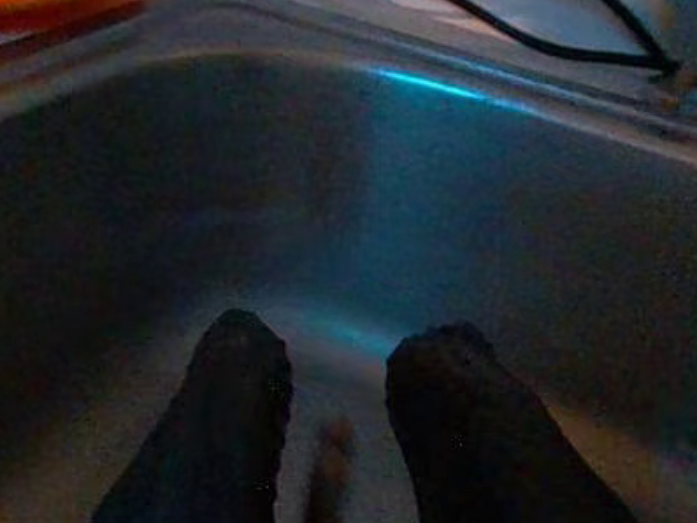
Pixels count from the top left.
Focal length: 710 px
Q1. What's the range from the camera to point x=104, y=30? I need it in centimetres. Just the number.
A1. 29.1

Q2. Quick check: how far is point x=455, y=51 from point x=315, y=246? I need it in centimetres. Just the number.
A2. 11.6

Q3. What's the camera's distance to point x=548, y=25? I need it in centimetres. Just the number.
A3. 37.1

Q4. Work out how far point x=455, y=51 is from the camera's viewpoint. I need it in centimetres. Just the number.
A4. 34.4

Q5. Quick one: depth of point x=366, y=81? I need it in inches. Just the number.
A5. 12.9

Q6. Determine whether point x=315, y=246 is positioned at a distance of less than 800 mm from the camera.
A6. yes

